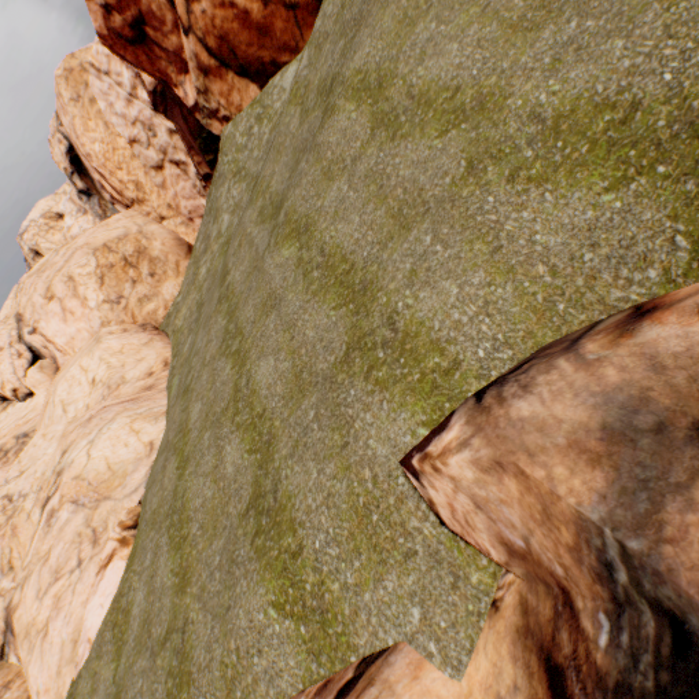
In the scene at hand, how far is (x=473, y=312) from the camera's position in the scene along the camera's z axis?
509 centimetres

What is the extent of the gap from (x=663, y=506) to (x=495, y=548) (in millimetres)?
1611

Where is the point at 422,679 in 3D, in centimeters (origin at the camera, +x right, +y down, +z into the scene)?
(67, 304, 401)

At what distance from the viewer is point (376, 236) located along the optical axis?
7169mm

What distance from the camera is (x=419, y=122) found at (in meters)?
7.29

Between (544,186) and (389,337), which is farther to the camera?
(389,337)

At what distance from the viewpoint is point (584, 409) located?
3.15 m

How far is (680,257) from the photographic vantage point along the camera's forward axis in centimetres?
372

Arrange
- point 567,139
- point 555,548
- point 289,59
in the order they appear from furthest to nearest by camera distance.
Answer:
point 289,59 → point 567,139 → point 555,548

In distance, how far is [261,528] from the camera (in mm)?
6485

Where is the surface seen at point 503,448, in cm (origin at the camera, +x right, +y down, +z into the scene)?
(120, 77, 340)

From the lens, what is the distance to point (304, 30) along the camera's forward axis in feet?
66.9

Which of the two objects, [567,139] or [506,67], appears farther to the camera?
[506,67]

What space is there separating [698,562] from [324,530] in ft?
12.7

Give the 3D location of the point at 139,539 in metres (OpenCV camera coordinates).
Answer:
(-5.53, 4.99, 11.53)

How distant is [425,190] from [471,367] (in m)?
3.11

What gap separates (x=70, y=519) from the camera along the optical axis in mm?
15132

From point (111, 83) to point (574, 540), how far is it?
71518 millimetres

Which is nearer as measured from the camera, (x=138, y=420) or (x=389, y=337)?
(x=389, y=337)

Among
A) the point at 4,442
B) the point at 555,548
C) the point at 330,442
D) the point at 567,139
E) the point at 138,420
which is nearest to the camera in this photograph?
the point at 555,548

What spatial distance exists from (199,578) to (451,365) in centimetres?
591

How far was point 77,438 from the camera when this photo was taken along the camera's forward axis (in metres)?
18.1

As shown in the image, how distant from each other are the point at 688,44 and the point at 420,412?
4.36m
